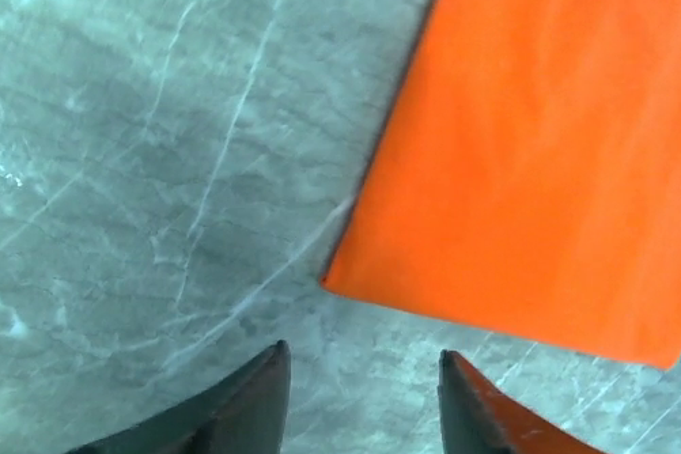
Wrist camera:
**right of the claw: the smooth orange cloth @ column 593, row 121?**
yes

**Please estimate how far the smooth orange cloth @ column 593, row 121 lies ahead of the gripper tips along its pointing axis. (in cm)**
11.5 cm ahead.

